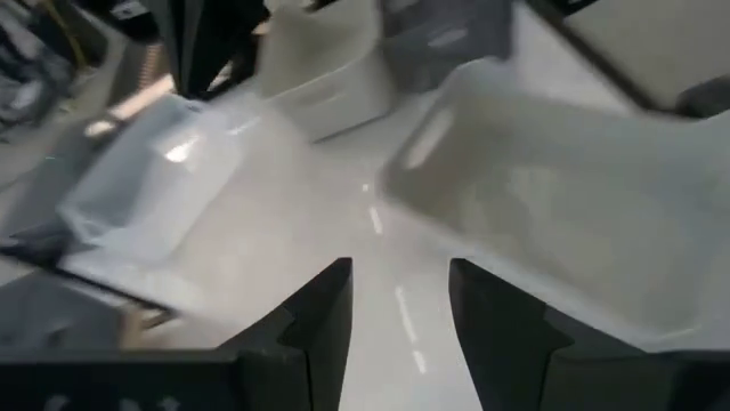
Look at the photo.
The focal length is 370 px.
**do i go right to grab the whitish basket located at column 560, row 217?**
Yes.

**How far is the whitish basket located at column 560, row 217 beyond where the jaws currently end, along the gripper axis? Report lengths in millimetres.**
The whitish basket located at column 560, row 217 is 166 millimetres ahead.

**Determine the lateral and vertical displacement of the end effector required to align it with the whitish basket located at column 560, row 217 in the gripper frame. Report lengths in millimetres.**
It's 136 millimetres to the right and 47 millimetres down in the gripper's frame.

